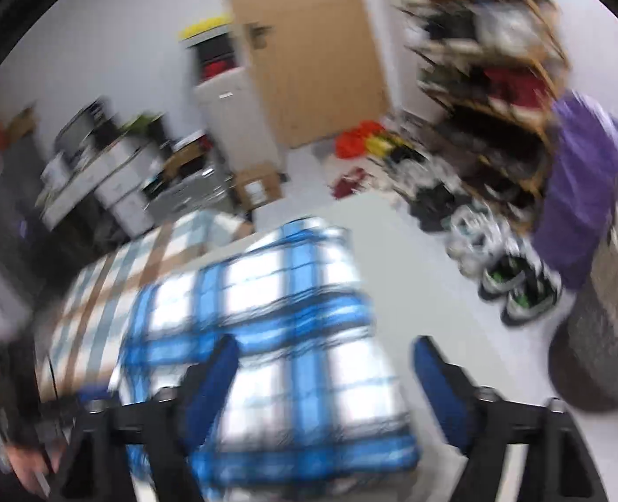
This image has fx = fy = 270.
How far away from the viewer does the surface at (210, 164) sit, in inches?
50.3in
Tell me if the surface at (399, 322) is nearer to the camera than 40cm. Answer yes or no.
yes
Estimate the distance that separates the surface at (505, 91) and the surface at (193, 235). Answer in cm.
88.7cm
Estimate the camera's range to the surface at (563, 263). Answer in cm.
49.4cm
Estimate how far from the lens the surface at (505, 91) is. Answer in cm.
50.8cm
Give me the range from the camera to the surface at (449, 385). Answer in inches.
2.7in
